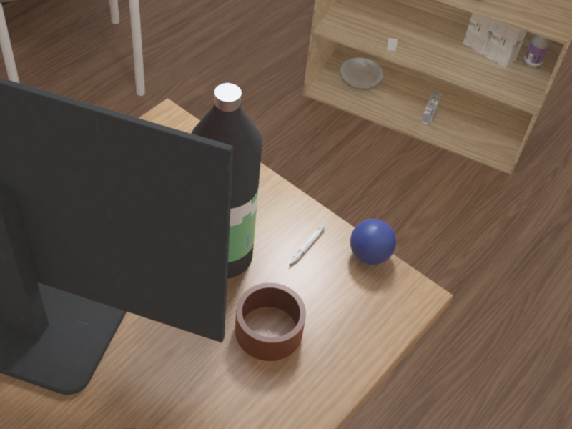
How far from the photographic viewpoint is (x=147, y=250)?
2.823ft

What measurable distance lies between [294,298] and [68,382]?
30.5 centimetres

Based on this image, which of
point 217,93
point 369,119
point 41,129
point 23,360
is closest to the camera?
point 41,129

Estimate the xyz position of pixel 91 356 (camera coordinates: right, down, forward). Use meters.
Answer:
(-0.248, 0.181, 1.038)

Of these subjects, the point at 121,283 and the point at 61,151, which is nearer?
the point at 61,151

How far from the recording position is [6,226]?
865 mm

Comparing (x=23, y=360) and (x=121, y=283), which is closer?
(x=121, y=283)

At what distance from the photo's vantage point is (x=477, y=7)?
7.348 ft

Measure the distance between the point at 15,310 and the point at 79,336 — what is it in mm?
91

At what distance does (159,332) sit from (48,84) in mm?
1793

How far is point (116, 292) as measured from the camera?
946 mm

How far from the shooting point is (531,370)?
2.139 m

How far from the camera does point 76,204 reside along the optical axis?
83.8cm

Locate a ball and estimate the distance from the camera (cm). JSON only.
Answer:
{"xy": [372, 242], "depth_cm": 113.0}

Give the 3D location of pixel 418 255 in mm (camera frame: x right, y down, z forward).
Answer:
(381, 118, 2347)

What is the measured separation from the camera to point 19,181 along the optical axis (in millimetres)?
839

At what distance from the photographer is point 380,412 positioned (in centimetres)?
202.9

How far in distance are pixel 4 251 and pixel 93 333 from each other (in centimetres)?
20.3
